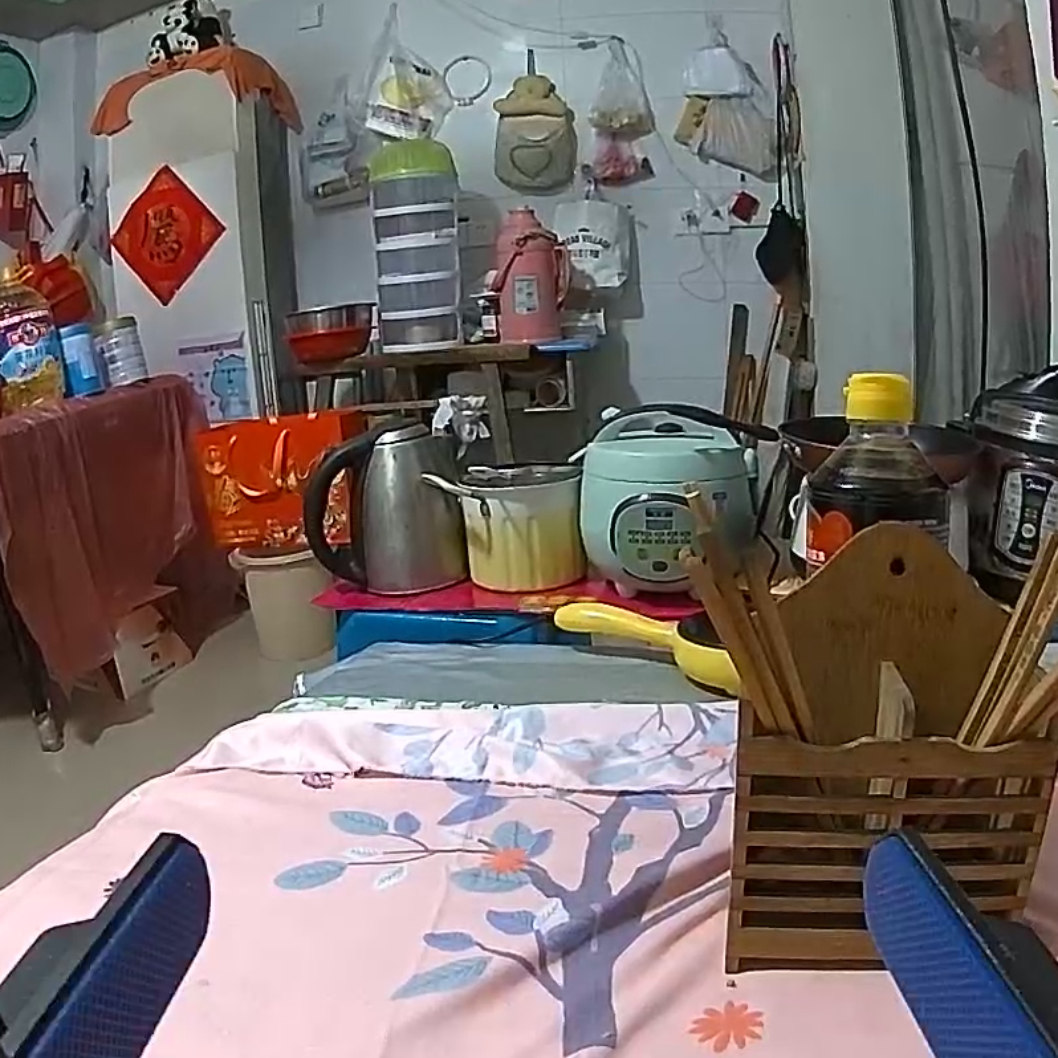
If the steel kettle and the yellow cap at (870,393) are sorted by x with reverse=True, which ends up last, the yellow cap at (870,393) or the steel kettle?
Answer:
the steel kettle
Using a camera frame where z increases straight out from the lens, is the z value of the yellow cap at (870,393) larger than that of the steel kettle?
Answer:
no
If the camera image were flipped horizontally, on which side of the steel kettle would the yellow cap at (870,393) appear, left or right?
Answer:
left
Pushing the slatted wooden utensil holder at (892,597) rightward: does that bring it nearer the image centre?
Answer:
no
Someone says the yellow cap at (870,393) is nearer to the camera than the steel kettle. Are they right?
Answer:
yes
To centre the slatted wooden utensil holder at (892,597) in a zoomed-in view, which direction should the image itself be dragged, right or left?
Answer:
left
